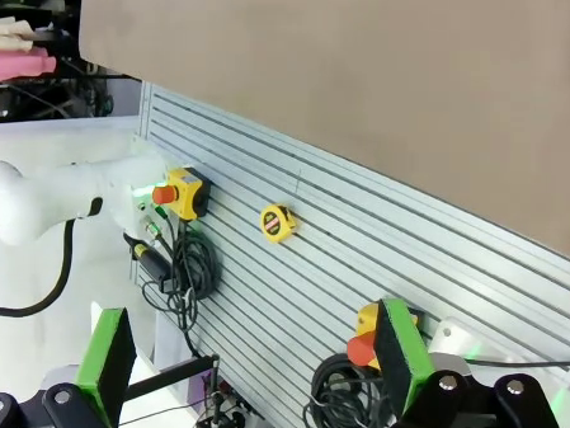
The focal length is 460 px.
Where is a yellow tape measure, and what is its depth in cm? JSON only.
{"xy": [278, 224], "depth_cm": 73.6}
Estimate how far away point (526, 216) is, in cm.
33.1
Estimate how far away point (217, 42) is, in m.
0.609
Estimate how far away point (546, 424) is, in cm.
7.4
